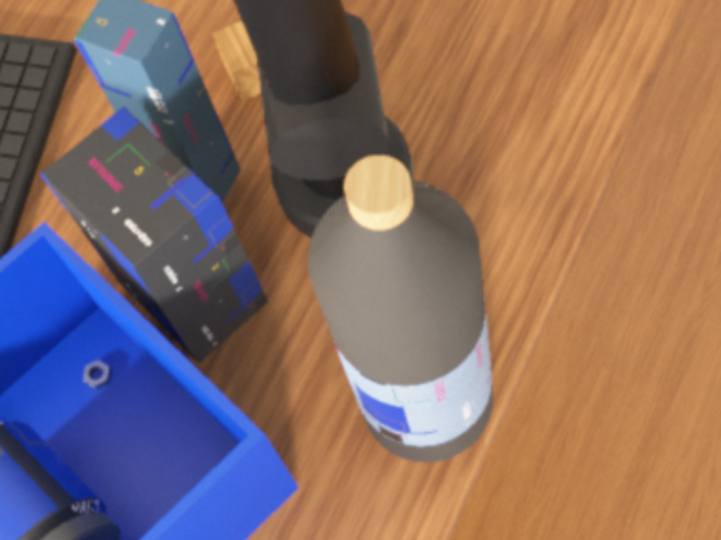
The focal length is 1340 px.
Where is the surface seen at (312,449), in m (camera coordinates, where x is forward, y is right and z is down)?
(0.889, -0.031, 0.119)

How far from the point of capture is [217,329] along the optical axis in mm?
908

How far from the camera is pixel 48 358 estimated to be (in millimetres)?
935

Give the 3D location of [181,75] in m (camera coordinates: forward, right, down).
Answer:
(0.840, -0.110, -0.120)

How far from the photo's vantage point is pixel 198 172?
3.000 ft

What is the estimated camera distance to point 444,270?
0.652 m

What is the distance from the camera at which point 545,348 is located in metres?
1.758

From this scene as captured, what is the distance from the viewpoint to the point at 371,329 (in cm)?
66.4

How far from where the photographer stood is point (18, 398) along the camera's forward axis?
92.6 cm

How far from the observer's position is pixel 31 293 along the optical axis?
0.874 metres
